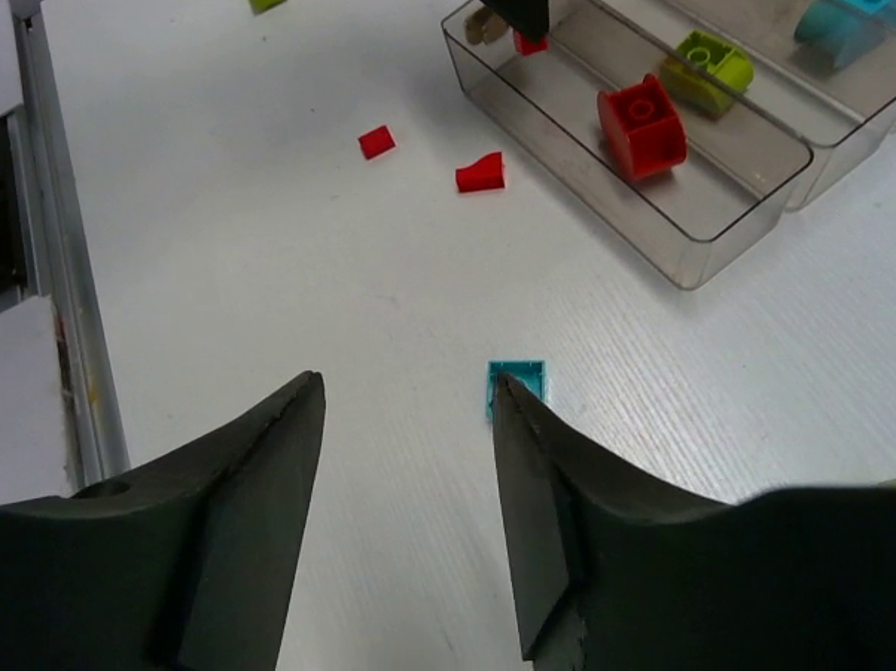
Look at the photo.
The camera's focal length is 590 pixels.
### Operator check: the red chip @ (485, 173) left or right of TCP?
right

### Operator check: the yellow-green lego @ (715, 57) left or right of TCP?
right

### Compute the depth of the yellow-green lego @ (715, 57) in camera coordinates. Give it in millimetres. Roughly is fine. Don't use digits.
three hundred seventy-six millimetres

